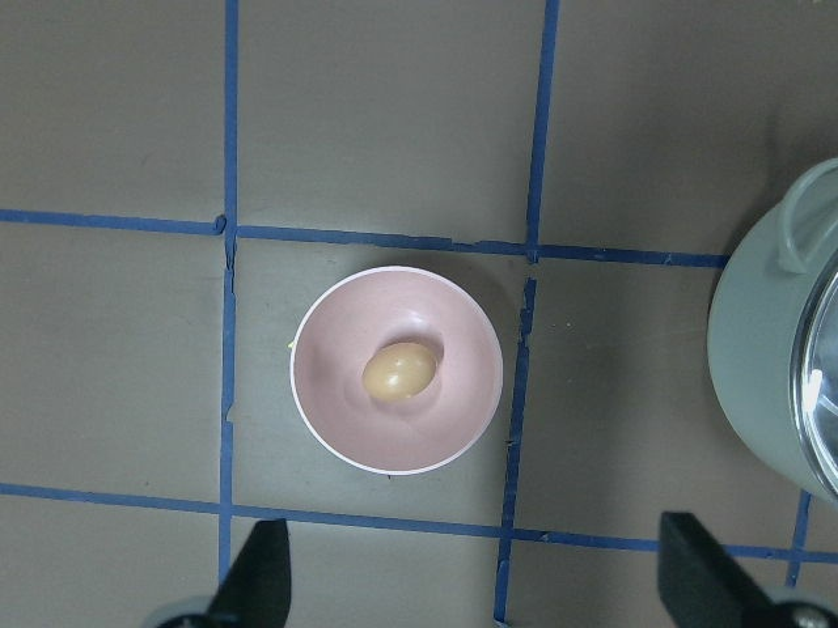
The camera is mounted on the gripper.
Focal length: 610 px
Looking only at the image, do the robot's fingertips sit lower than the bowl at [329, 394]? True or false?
true
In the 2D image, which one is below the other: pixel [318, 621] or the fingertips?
pixel [318, 621]
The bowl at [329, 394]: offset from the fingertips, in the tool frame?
0.084 metres to the left / 0.035 metres down / 0.304 metres forward
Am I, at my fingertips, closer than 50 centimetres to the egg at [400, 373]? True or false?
true
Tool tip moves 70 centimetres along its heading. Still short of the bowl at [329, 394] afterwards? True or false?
false
